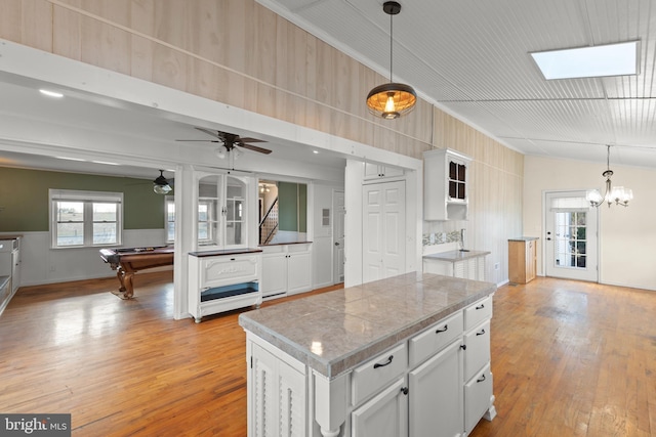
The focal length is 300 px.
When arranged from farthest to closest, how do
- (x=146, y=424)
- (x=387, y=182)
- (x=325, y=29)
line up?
1. (x=387, y=182)
2. (x=325, y=29)
3. (x=146, y=424)

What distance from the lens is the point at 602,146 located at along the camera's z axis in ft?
15.9

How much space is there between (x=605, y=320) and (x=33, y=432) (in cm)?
616

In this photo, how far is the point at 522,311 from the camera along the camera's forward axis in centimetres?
454

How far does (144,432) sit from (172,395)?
41 centimetres

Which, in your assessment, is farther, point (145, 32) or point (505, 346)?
point (505, 346)

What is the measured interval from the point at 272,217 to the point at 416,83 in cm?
548

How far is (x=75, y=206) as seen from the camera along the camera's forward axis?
686 centimetres

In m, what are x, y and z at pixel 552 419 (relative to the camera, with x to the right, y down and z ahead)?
(1.60, 1.43, 2.14)

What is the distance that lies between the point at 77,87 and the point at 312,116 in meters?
1.52

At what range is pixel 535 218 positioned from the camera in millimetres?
7320

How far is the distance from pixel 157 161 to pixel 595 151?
282 inches

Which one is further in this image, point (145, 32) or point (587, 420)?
point (587, 420)

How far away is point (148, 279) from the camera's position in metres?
6.86

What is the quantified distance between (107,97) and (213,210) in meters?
3.20

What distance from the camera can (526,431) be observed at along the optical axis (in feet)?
6.63

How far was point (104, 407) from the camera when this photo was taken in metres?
2.26

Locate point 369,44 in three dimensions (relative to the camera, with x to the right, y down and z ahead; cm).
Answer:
(37, -156, 269)

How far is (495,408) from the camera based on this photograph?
224 centimetres

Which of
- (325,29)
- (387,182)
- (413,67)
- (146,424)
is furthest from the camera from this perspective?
(387,182)

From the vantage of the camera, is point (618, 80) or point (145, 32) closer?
point (145, 32)

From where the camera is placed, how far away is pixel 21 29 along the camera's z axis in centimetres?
129

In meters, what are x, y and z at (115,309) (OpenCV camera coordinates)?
(-3.30, 1.42, 4.67)
